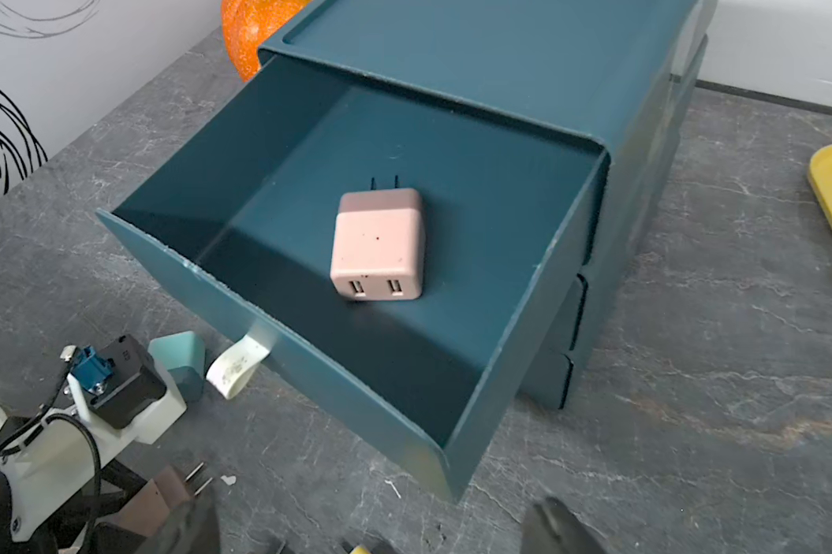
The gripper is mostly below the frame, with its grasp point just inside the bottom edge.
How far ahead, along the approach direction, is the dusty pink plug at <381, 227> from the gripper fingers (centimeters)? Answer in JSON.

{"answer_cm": 16}

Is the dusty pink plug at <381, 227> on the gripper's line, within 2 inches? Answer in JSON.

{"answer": true}

